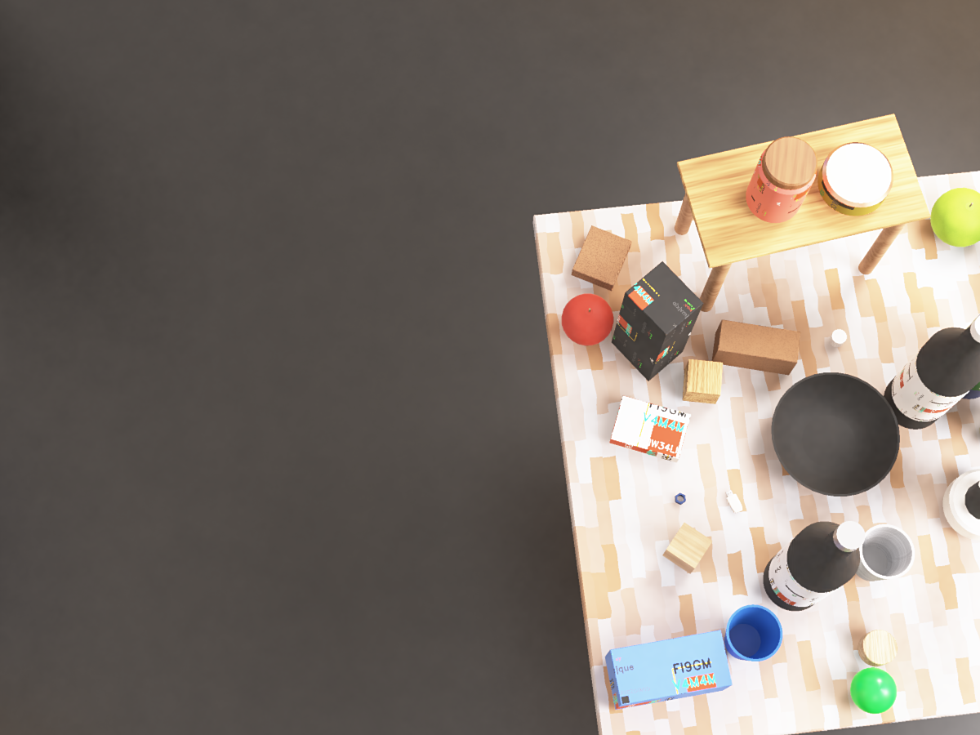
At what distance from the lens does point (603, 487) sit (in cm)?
190.5

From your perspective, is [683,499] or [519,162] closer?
[683,499]

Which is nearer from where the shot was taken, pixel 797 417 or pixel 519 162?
pixel 797 417

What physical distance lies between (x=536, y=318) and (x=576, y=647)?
0.58 m

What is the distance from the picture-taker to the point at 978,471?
1879 millimetres

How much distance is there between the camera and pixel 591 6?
2.82 meters

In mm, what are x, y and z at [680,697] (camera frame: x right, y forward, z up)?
(229, 1803, -396)

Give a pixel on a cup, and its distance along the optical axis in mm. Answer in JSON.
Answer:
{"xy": [753, 634], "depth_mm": 1847}

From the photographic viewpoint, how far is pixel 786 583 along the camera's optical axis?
176.1cm

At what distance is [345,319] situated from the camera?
2.63 m

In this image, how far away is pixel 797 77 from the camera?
9.123 feet

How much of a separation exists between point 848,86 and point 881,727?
3.788ft

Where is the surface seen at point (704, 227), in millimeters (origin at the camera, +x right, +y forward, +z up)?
(258, 1803, 168)

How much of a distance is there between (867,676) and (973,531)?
23.3cm

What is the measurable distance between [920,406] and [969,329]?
0.624 feet

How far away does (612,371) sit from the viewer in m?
1.95

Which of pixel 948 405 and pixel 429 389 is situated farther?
pixel 429 389

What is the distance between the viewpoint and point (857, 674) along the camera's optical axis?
180.5cm
